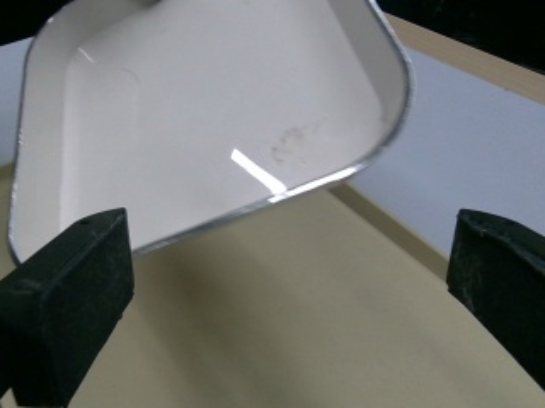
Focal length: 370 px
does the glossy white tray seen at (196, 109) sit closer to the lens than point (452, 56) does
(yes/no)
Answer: yes
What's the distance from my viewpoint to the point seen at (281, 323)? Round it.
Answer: It's 20 cm away.
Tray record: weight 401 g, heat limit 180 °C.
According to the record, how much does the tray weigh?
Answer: 401 g
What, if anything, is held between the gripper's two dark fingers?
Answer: Nothing
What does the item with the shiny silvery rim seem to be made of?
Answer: It seems to be made of metal with a glossy white enamel coating.
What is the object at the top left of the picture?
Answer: A white tray with rounded corners
